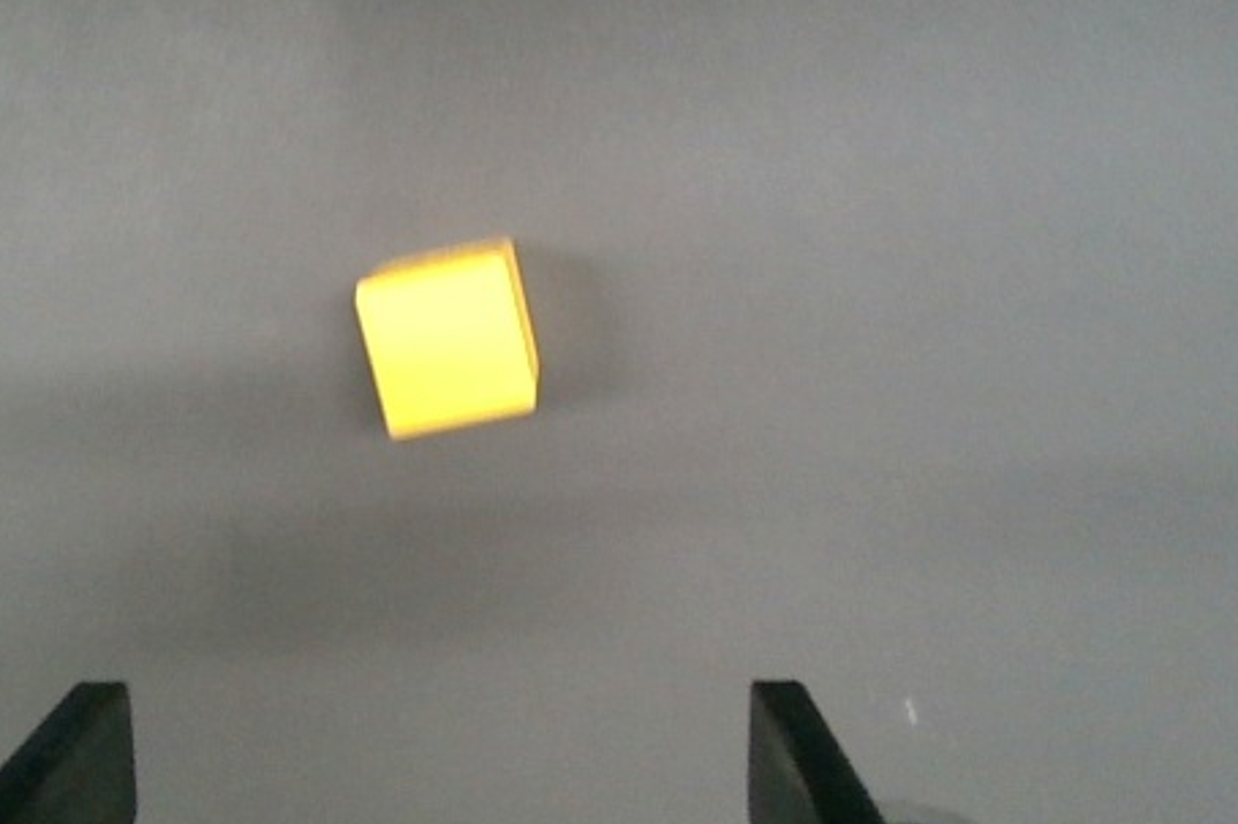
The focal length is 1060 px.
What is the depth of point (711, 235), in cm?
36.9
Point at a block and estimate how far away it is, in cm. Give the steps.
Position in the image: (442, 314)
Endpoints: (369, 356), (529, 321)
Size in the image = sqrt((529 - 369)^2 + (356 - 321)^2) = 164 px
Real size ≈ 5.1 cm
Depth = focal length * real size / size in the image = 1060 * 5.1 / 164 = 33.0 cm
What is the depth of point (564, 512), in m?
0.39
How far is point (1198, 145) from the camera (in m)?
0.35
